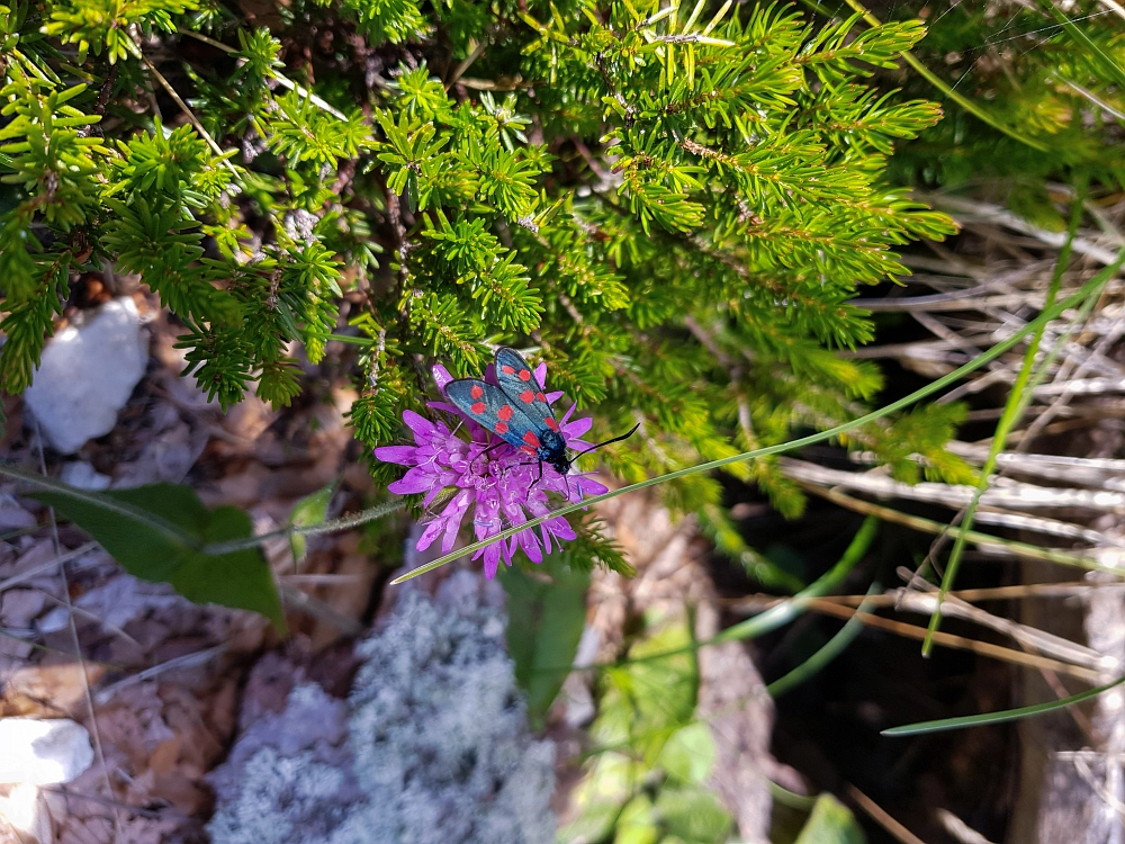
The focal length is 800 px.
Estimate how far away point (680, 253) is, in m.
0.168
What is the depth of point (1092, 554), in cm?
23.8
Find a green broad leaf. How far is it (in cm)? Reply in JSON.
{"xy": [174, 542], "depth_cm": 17.9}
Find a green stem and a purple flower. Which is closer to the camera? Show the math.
Green stem: at (1009, 418), depth ≈ 16.6 cm
Purple flower: at (487, 481), depth ≈ 14.6 cm
Comparison: 14.6 < 16.6
Closer to the camera: purple flower
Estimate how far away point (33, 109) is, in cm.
11.0
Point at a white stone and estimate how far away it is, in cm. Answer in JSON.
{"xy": [89, 375], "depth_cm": 17.8}
